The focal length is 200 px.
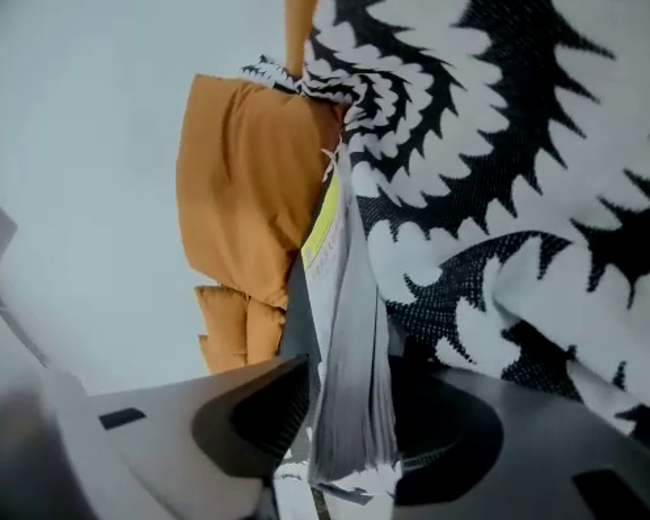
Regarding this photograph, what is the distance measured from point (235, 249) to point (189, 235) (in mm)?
164

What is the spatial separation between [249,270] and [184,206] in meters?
0.232

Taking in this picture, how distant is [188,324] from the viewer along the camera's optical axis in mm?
898

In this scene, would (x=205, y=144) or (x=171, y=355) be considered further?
(x=171, y=355)

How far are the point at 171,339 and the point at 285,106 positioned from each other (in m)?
1.262

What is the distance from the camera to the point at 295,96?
0.930 feet

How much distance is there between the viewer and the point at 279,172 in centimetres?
33.3

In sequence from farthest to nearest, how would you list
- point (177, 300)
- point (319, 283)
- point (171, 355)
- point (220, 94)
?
point (171, 355) → point (177, 300) → point (220, 94) → point (319, 283)

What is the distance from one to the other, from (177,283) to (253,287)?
0.500 metres

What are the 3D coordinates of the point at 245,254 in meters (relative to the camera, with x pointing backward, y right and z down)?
(-0.456, -0.187, -0.013)

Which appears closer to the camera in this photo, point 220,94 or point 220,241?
point 220,94

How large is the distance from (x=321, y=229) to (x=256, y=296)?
39.8 centimetres

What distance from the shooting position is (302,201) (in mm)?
363

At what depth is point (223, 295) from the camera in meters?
0.621

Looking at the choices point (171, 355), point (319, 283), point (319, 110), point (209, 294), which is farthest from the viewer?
point (171, 355)

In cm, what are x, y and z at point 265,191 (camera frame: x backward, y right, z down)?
(-35.8, -11.3, -12.7)

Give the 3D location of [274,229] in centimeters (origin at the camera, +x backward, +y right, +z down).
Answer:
(-39.8, -10.3, -6.1)

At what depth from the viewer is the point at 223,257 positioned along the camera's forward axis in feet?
1.616

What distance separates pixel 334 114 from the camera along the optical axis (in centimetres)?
26.9

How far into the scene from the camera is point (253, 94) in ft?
0.967

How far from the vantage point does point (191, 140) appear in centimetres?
35.3

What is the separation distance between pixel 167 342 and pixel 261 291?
0.954 m

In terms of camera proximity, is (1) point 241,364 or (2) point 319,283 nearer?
(2) point 319,283
